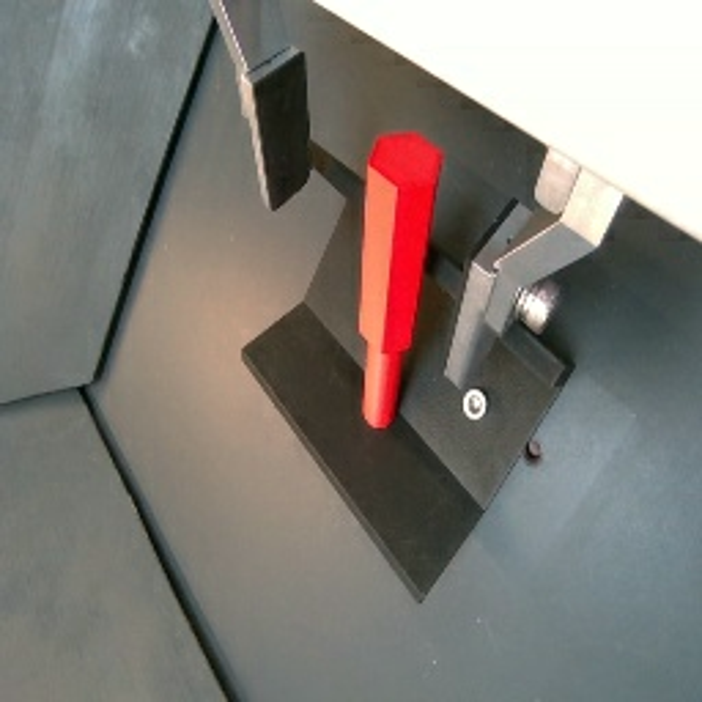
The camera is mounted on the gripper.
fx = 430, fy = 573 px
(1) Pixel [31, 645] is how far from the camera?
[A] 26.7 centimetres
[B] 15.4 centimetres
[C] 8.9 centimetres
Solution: [A]
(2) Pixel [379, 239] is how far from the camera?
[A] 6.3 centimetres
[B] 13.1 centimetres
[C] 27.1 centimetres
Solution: [B]
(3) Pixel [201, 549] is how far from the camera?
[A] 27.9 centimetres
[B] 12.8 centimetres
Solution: [A]
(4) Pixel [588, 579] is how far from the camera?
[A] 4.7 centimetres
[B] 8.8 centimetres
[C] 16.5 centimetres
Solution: [C]
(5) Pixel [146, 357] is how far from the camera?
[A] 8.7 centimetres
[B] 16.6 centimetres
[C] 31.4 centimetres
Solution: [C]
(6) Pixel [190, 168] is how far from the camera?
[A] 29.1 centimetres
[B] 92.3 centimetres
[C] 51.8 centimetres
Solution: [A]
